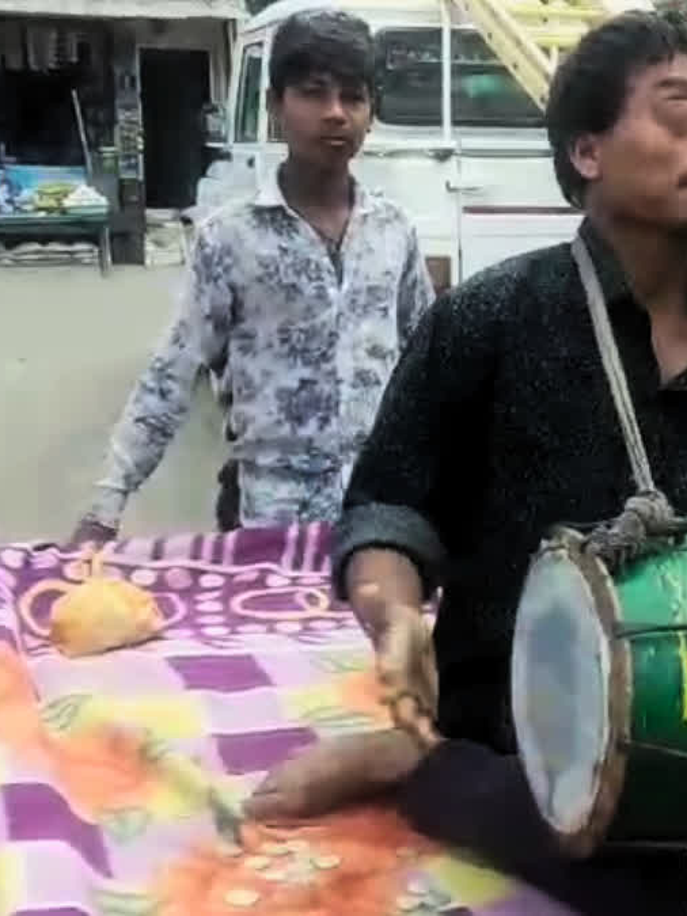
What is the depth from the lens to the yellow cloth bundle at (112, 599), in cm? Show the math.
Edge pixels: (129, 581), (66, 655)
Real size across the line of sight: about 15.9 cm
Apparent size = sqrt((129 - 66)^2 + (655 - 581)^2) = 97 px
Focal length: about 1800 px
Distance from the camera = focal length * real size / apparent size = 1800 * 15.9 / 97 = 295.1 cm
